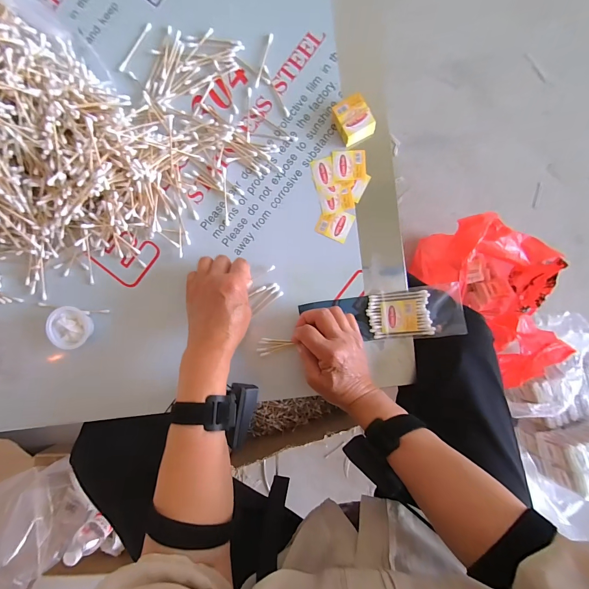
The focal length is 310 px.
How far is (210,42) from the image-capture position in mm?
427

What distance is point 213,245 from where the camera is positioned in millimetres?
417

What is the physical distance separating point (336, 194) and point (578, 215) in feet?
2.855

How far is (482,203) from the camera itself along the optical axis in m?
0.887

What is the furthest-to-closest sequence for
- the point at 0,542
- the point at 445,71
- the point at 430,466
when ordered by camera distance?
the point at 445,71
the point at 0,542
the point at 430,466

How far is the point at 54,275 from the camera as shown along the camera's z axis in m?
0.400

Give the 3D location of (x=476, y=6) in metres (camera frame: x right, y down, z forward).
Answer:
(0.502, -0.799, 0.967)

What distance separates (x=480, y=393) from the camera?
368mm

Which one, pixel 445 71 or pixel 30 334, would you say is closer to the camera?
pixel 30 334

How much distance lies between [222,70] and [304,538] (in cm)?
58.2

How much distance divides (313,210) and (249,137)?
0.128 metres

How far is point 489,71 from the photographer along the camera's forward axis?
94.7cm

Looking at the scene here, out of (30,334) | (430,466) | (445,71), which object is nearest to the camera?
(430,466)

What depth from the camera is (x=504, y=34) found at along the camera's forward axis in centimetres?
98.0

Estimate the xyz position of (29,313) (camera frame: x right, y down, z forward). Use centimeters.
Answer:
(-36.1, 2.7, 39.5)

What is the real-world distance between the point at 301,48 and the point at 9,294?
51.4 cm

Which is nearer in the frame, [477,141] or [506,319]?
[506,319]

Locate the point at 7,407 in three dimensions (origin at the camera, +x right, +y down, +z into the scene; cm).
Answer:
(-39.3, 15.6, 38.6)

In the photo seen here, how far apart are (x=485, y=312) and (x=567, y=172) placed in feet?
1.537

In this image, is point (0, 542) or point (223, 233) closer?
point (223, 233)

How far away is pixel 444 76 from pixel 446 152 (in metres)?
0.217

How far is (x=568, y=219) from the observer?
3.031 feet

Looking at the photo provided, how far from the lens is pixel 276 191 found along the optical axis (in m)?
0.427
